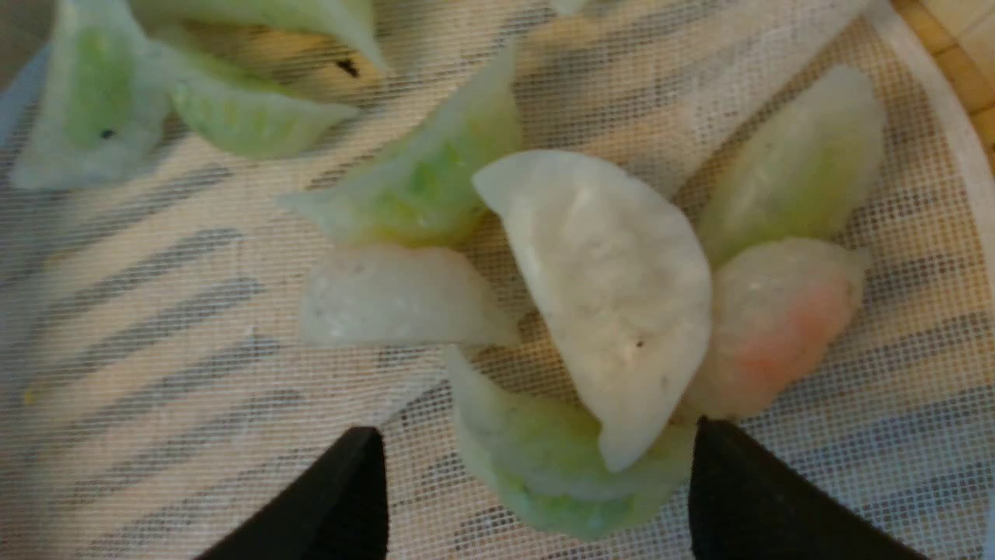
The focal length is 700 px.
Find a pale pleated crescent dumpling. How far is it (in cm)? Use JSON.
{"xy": [606, 250], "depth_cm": 13.4}
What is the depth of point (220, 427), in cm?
16.7
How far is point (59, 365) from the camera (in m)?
0.171
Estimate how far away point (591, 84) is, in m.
0.150
